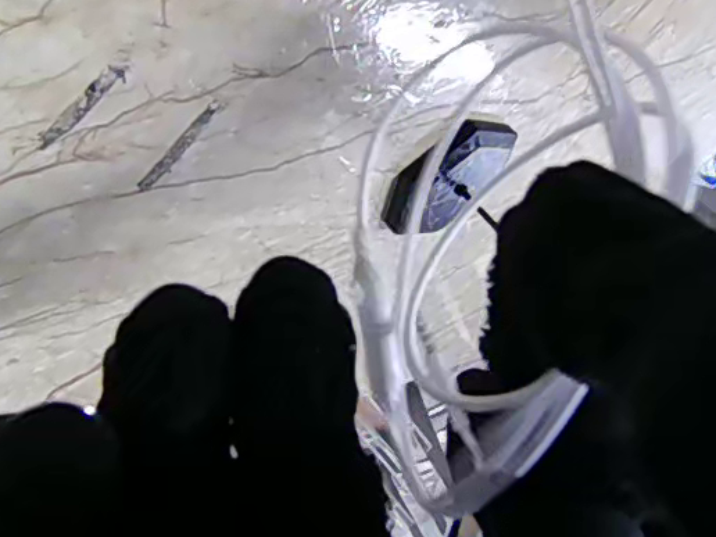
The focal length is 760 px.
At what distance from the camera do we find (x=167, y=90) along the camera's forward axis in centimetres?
27.9

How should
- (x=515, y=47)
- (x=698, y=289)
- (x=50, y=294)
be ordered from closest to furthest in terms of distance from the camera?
(x=698, y=289), (x=50, y=294), (x=515, y=47)

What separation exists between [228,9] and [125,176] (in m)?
0.081

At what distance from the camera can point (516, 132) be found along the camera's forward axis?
50.1cm

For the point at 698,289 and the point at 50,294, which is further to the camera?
the point at 50,294

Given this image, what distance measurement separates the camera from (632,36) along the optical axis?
1.639 feet

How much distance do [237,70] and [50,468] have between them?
9.11 inches

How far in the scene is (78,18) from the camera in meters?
0.233

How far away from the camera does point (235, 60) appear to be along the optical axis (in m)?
0.290

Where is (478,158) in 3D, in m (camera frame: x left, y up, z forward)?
(-0.074, 0.068, 0.467)

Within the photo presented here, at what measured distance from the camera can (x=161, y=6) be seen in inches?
9.78

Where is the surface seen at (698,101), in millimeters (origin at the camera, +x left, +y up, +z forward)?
(-311, 153, 695)

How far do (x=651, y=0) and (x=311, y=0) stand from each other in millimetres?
278

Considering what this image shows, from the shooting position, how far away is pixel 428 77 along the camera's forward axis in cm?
38.2

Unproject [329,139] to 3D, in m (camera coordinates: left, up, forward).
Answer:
(0.014, 0.064, 0.373)

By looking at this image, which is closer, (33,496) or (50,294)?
(33,496)

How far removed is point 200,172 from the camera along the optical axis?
331 mm

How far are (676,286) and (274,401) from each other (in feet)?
0.165

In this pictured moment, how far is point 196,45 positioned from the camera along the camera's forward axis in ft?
0.886

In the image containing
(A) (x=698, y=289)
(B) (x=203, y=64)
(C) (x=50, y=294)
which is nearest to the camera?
(A) (x=698, y=289)

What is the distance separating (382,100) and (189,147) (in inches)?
4.27

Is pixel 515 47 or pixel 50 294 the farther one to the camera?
pixel 515 47

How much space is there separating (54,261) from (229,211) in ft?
0.284
